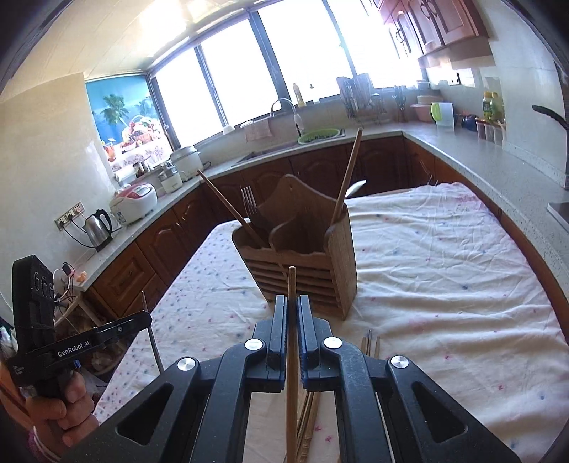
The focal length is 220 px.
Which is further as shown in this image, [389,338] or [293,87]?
[293,87]

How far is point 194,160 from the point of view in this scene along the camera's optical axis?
1.73 m

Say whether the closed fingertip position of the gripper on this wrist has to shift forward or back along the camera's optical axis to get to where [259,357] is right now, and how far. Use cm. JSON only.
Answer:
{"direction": "back", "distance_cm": 5.7}

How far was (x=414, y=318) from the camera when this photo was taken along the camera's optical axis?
0.795 ft

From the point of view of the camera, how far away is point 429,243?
0.34 meters

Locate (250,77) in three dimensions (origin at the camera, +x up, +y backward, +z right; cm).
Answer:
(155.2, -158.1, -35.9)

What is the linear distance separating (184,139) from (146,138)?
474 mm

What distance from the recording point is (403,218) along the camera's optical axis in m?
0.42

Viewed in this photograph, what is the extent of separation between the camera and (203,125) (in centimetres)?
193.0

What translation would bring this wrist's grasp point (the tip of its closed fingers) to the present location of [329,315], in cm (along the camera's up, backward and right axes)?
(-6.4, -17.0, 5.6)

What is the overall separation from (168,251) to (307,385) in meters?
1.34

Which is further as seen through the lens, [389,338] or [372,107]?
[372,107]

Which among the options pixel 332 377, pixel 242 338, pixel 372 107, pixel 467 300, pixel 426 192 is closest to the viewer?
pixel 332 377

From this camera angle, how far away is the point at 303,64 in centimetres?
142.5

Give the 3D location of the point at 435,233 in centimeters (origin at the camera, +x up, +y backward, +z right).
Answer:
(2.2, -35.3, 28.2)

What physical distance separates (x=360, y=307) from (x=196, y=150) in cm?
196.5

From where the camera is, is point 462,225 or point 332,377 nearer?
point 332,377

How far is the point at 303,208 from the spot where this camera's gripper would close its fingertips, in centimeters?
17.5

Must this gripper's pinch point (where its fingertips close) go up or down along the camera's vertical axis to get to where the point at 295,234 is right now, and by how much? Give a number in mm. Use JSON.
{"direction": "up", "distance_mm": 50}

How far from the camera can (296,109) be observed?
1.53 meters

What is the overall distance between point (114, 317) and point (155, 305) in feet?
0.90

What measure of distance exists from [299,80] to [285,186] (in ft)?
6.00

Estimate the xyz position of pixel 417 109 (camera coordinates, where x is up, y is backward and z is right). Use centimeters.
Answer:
(95.9, -114.5, 91.3)

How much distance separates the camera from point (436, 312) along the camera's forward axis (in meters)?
0.23

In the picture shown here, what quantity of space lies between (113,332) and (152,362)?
0.23 metres

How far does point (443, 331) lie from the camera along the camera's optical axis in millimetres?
209

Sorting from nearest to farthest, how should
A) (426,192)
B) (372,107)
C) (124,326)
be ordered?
(124,326), (426,192), (372,107)
